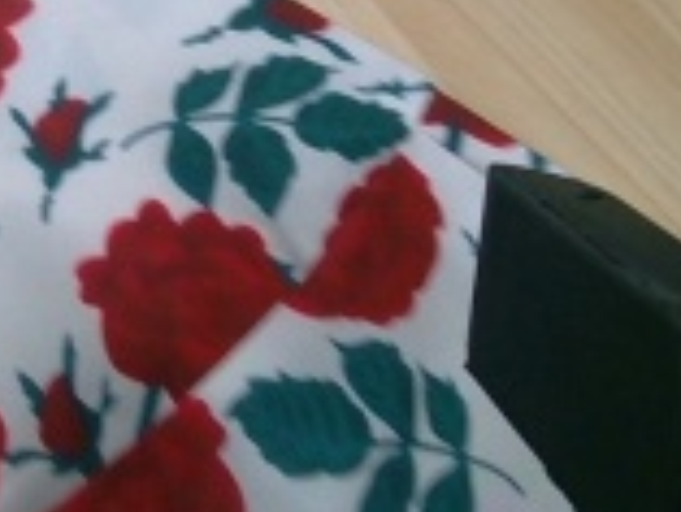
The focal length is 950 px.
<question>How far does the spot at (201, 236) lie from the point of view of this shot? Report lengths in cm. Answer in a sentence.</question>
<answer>In camera coordinates, the spot at (201, 236) has a depth of 15.8 cm.</answer>
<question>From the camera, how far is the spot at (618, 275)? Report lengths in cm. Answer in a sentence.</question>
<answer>Seen from the camera, the spot at (618, 275) lies at a depth of 8.5 cm.</answer>
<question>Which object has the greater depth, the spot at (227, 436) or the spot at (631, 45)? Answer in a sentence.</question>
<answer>In this photo, of the spot at (227, 436) and the spot at (631, 45), the more distant one is the spot at (631, 45).</answer>
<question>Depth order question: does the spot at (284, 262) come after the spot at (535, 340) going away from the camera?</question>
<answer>yep</answer>
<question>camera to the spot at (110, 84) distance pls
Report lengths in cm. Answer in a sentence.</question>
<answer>In camera coordinates, the spot at (110, 84) has a depth of 16.1 cm.</answer>
